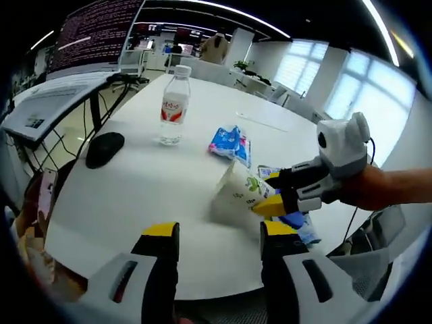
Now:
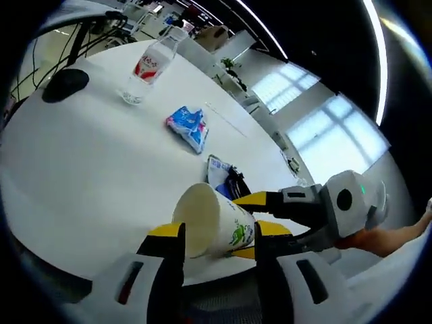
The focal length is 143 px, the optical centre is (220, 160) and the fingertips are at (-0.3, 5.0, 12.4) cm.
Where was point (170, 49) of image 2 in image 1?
[183, 86]
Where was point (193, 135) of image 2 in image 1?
[237, 153]
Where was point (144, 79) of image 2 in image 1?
[174, 121]
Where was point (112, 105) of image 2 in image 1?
[153, 152]
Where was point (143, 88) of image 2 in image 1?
[176, 129]
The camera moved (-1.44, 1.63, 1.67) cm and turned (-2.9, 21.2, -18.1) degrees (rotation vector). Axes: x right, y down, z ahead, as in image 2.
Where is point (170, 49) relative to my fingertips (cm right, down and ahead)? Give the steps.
In image 1: (183, 86)
Lens distortion: too large to triangulate
Depth ~ 17.7 cm
Right of the camera ~ -8.5 cm
Down from the camera ~ -18.9 cm
Offset = (right, down, depth) - fingertips = (-8.5, -18.9, 17.7) - (-0.3, 5.0, 12.4) = (-8.2, -23.9, 5.3) cm
Is that point where the fingertips would close? no
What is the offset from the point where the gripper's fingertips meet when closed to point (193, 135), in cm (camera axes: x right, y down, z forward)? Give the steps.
In image 1: (237, 153)
Lens distortion: small
With the camera's turn undone = (237, 153) rotated by (2.9, -21.2, 18.1) degrees = (187, 143)
Parallax in y = 143 - 135 = 8 px, too small to triangulate
Depth ~ 31.3 cm
Right of the camera ~ -6.1 cm
Down from the camera ~ -5.7 cm
Offset = (right, down, depth) - fingertips = (-6.1, -5.7, 31.3) - (-0.3, 5.0, 12.4) = (-5.8, -10.7, 18.9) cm
Is that point where the fingertips would close? no
